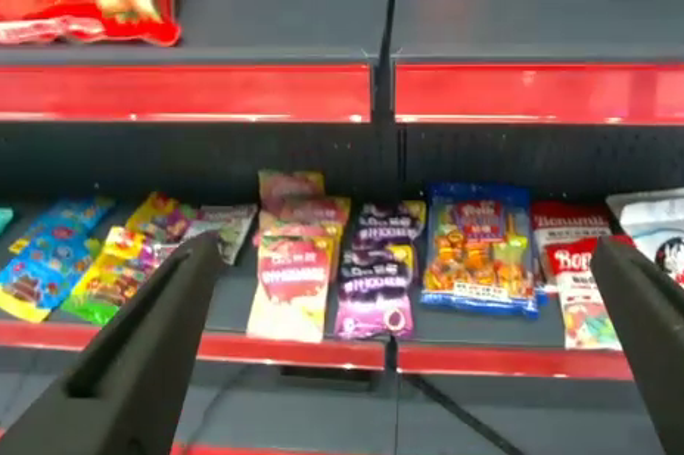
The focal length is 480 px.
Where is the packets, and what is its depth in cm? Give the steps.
Position in the image: (373, 265)
Edge pixels: (341, 264), (416, 273)
Size in the image = sqrt((416 - 341)**2 + (273 - 264)**2) = 76 px
Actual size ~ 11.3 cm
Distance = focal length * actual size / size in the image = 480 * 11.3 / 76 = 71.4 cm
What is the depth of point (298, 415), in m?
1.006
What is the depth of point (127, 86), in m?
0.368
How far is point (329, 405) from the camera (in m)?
1.015
